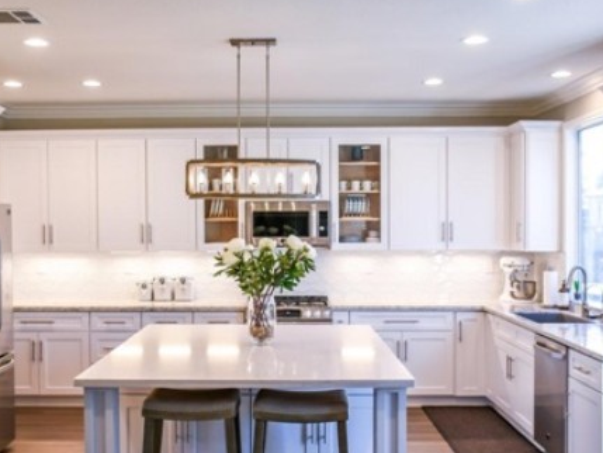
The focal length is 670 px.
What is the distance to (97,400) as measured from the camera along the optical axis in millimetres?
3075

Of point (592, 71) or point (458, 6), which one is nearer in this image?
point (458, 6)

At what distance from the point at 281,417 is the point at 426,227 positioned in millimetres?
3269

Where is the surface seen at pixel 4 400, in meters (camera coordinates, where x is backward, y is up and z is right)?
(-4.45, -1.18, -2.02)

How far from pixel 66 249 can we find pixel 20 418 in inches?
58.8

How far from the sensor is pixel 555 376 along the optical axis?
4.26m

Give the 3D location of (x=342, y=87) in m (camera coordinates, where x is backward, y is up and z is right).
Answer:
(-5.48, 1.13, 0.33)

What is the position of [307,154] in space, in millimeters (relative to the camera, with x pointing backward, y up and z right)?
(-6034, 652, 47)

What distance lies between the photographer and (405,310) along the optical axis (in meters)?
5.82

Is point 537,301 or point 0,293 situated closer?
point 0,293

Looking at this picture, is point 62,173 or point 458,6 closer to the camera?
point 458,6

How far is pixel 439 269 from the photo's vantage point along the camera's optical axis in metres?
6.43

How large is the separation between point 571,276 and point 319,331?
2.40 metres

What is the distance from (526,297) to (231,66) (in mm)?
3302

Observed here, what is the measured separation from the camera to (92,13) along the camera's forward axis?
11.2 feet

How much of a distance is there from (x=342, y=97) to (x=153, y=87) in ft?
5.43

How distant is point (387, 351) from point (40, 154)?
12.7 feet

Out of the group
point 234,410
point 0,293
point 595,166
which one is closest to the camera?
point 234,410

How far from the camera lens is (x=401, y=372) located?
3.10 meters

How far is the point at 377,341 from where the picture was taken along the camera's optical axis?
395 cm

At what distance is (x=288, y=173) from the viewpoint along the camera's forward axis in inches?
145

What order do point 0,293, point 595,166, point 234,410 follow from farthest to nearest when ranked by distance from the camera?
1. point 595,166
2. point 0,293
3. point 234,410

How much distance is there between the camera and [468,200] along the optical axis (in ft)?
20.0
